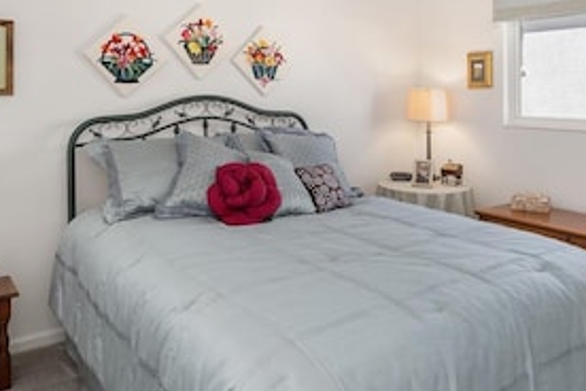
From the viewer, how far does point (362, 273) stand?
83.5 inches

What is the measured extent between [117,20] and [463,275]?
247 centimetres

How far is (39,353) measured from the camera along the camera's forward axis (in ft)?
11.0

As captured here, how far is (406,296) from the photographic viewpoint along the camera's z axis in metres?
1.88

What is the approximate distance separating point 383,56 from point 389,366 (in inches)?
131

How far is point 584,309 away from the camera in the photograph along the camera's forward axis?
80.2 inches

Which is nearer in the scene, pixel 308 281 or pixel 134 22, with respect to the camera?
pixel 308 281

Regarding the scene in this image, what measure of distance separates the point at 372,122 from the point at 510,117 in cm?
106

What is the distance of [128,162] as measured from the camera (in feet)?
10.1

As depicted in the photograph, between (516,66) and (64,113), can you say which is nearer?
(64,113)

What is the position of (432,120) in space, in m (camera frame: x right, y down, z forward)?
(1.07, -0.59, 4.26)

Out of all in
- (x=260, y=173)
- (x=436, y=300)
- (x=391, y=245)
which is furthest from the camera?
(x=260, y=173)

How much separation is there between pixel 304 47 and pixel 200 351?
9.20 ft

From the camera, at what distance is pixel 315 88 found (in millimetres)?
4170

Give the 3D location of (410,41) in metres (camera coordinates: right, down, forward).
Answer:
(1.01, -1.31, 4.63)

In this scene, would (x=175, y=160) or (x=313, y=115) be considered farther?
(x=313, y=115)

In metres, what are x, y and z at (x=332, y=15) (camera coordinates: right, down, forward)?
(0.30, -1.37, 4.18)

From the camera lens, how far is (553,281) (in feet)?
6.71

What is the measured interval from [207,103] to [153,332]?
201 cm

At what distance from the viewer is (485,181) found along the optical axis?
4.26 metres

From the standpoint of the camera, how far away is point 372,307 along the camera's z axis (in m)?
1.81

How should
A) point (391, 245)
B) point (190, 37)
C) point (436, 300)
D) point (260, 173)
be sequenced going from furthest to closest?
point (190, 37), point (260, 173), point (391, 245), point (436, 300)

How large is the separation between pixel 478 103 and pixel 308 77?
132 cm
